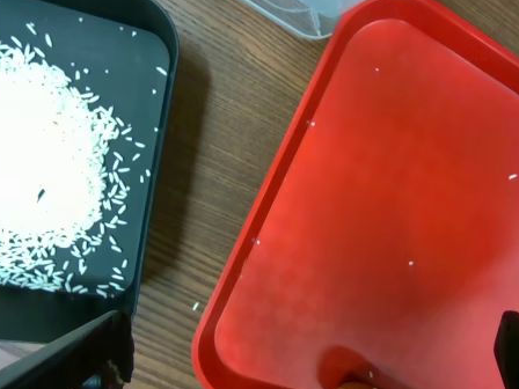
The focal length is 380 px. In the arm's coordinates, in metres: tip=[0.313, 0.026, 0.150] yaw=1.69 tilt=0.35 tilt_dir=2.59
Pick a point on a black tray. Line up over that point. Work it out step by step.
Black tray: pixel (8, 313)
Going straight down, the gripper lands at: (263, 209)
Error right in the picture ~ -0.144 m
Error up in the picture ~ -0.052 m
Picture right, in the arm's axes = (cos(yaw), sin(yaw)) = (cos(1.69), sin(1.69)) = (-0.119, 0.993)
Picture up, in the arm's axes = (-sin(yaw), cos(yaw)) = (-0.993, -0.119)
Move = error right * picture right + error up * picture up = -0.144 * (-0.119, 0.993) + (-0.052) * (-0.993, -0.119) = (0.069, -0.137) m
Goal = tip + move = (0.313, 0.026) + (0.069, -0.137) = (0.382, -0.111) m
Length of the move = sqrt(0.069**2 + (-0.137)**2) = 0.153 m
Already lined up (within 0.02 m)? 0.153 >= 0.02, so no
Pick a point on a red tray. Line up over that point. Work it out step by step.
Red tray: pixel (463, 203)
Going straight down, the gripper lands at: (263, 209)
Error right in the picture ~ 0.150 m
Error up in the picture ~ -0.003 m
Picture right, in the arm's axes = (cos(yaw), sin(yaw)) = (cos(1.69), sin(1.69)) = (-0.119, 0.993)
Picture up, in the arm's axes = (-sin(yaw), cos(yaw)) = (-0.993, -0.119)
Move = error right * picture right + error up * picture up = 0.150 * (-0.119, 0.993) + (-0.003) * (-0.993, -0.119) = (-0.015, 0.149) m
Goal = tip + move = (0.313, 0.026) + (-0.015, 0.149) = (0.298, 0.175) m
Length of the move = sqrt((-0.015)**2 + 0.149**2) = 0.150 m
Already lined up (within 0.02 m)? 0.150 >= 0.02, so no
